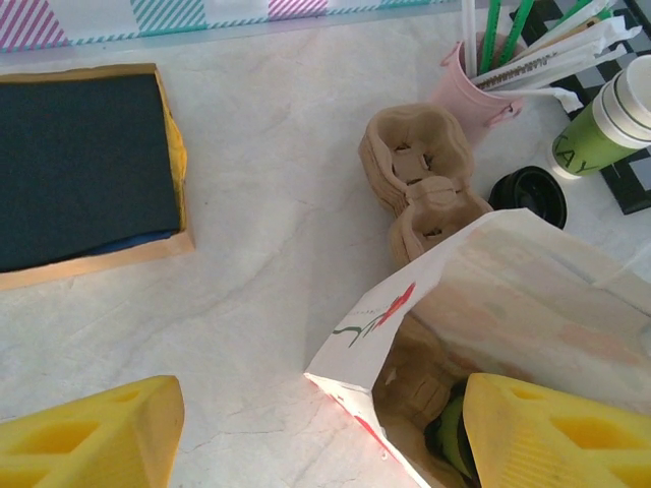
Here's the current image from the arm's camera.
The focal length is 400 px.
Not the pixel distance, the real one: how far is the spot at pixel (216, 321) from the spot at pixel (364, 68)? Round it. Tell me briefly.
approx 0.39 m
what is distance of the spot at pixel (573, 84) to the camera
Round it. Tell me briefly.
Approximately 0.56 m.
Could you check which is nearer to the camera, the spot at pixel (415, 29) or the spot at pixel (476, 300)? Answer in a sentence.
It looks like the spot at pixel (476, 300) is nearer.
